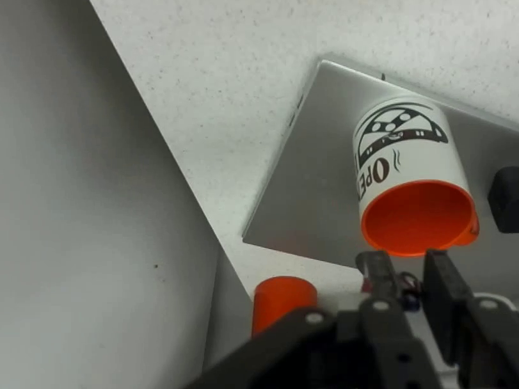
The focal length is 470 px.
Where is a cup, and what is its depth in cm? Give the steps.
Position in the image: (417, 208)
Edge pixels: (356, 188), (461, 164)
Size in pixels = sqrt((461 - 356)**2 + (188 - 164)**2) = 108 px
Physical size ~ 7.7 cm
Distance from the camera = focal length * physical size / size in pixels = 470 * 7.7 / 108 = 33.5 cm
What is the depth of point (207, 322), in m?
0.623
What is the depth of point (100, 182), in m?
0.436
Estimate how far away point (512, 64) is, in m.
0.374
